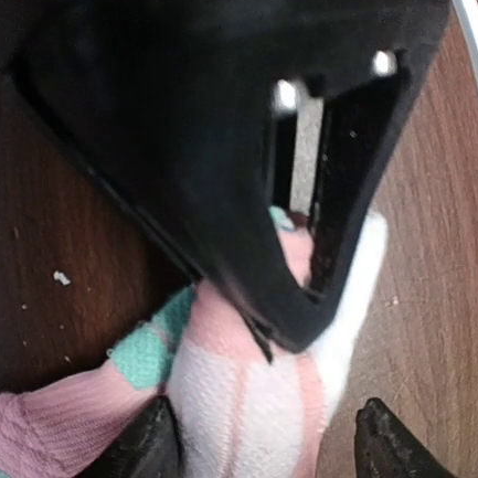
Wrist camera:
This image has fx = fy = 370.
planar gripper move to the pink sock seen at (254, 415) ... Left 3 millimetres; up 18 millimetres.
